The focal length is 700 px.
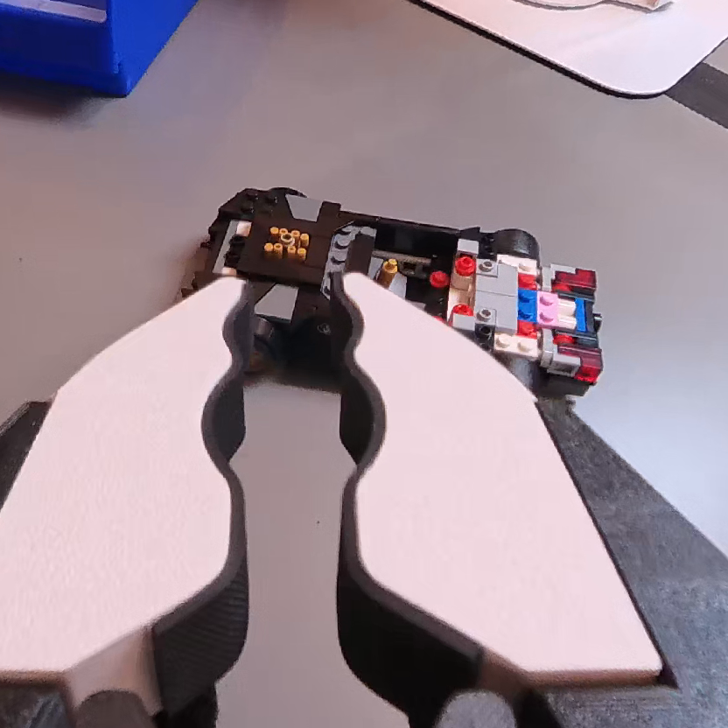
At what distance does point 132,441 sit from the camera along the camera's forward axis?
0.09 metres

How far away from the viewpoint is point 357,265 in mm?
268

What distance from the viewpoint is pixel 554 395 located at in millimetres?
276

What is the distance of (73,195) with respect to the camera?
31.0cm

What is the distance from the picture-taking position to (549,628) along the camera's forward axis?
7.0 cm

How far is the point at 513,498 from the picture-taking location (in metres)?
0.08

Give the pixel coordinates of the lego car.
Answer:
(409, 289)
